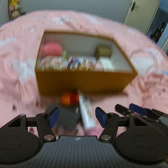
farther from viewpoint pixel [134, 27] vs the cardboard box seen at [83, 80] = pixel [134, 27]
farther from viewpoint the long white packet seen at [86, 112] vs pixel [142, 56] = pixel [142, 56]
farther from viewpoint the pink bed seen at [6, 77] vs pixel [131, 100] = pixel [131, 100]
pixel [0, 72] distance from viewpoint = 8.2 in
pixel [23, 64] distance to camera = 12.2 in
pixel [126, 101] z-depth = 12.1 in
